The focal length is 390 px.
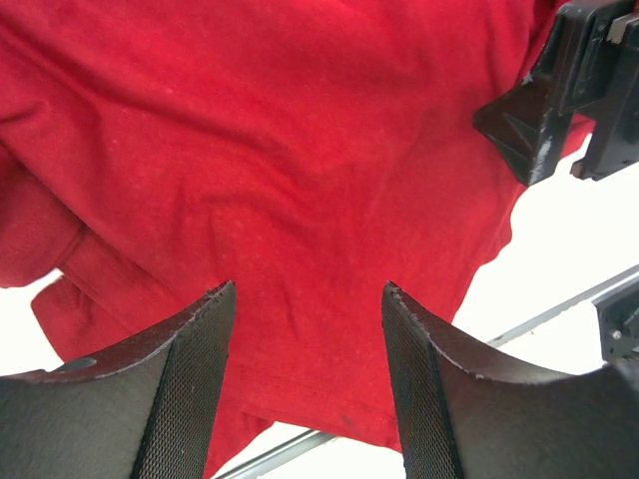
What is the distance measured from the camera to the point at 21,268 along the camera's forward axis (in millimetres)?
227

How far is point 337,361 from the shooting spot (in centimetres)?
32.2

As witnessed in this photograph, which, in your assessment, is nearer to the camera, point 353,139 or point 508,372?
point 508,372

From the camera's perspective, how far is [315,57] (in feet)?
0.907

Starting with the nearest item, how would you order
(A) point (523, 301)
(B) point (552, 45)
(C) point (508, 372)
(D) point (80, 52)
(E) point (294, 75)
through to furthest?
1. (C) point (508, 372)
2. (B) point (552, 45)
3. (D) point (80, 52)
4. (E) point (294, 75)
5. (A) point (523, 301)

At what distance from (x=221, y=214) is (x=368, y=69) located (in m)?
0.155

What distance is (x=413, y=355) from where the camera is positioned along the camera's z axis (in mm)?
103

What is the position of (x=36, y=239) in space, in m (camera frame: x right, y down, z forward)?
(-0.170, -0.002, 0.226)

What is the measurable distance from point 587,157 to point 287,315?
0.735 ft

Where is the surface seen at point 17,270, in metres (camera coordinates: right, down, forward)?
(-0.182, 0.017, 0.227)

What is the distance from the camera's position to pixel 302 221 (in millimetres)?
296

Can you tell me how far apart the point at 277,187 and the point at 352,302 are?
0.370 ft

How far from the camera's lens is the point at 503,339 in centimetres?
38.8

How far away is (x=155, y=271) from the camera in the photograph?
0.828 feet

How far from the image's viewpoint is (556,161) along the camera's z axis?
23.4 centimetres

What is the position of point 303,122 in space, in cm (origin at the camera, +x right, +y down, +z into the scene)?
(-1.7, -8.8, 28.3)

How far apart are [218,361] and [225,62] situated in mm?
209

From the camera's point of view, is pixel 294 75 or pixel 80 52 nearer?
pixel 80 52

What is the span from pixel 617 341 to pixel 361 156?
0.382 meters

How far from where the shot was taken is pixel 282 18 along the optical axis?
0.868ft

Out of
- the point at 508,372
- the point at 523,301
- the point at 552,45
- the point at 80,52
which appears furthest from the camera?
the point at 523,301

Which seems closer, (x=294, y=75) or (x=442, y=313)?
(x=294, y=75)

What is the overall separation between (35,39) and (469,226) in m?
0.335
